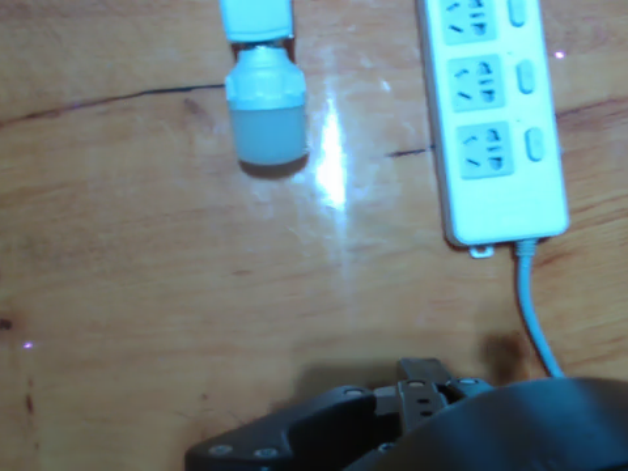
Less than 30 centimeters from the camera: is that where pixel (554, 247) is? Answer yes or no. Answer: no
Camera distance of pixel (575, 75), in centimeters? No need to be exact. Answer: Close to 40 centimeters.
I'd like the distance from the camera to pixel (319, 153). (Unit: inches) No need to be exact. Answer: Depth: 16 inches.
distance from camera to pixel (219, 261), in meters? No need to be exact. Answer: Looks like 0.40 meters.
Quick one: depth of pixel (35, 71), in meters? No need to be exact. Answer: Approximately 0.41 meters.
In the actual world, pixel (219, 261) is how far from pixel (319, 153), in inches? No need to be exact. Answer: About 4 inches apart.
